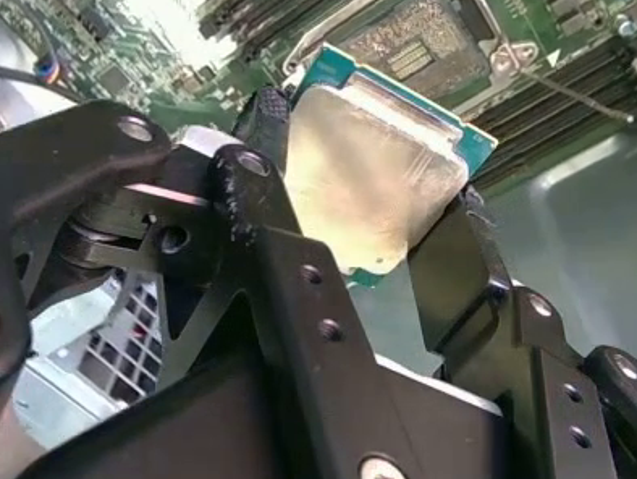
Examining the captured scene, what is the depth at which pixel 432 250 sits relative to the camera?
0.148 metres

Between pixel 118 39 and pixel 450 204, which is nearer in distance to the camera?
pixel 450 204

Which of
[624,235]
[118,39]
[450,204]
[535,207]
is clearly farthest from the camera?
[535,207]

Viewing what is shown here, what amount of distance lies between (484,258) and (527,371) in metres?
0.037

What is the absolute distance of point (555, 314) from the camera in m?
0.120

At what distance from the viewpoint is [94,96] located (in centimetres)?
31.2

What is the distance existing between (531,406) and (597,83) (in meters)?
0.251

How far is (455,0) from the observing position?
0.275m

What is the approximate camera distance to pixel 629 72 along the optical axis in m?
0.284

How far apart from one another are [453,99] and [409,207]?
173 mm

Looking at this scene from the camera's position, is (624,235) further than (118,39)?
No

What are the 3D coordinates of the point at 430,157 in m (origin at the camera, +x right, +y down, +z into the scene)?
(0.025, -0.018, 0.140)

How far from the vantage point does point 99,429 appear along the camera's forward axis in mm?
64

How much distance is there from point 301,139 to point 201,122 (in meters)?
0.191

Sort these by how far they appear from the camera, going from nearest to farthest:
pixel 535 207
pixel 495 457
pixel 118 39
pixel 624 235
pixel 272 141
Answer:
pixel 495 457, pixel 272 141, pixel 624 235, pixel 118 39, pixel 535 207

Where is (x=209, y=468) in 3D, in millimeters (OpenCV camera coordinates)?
(-11, 22, 64)

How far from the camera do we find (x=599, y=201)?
29.7cm

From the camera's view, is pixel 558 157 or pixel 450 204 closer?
pixel 450 204

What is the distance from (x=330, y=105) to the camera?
0.439ft

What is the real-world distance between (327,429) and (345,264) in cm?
9.5

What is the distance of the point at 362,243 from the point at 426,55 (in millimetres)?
164

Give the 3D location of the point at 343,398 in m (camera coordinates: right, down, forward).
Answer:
(0.003, 0.017, 0.070)

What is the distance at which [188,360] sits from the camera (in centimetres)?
9.8
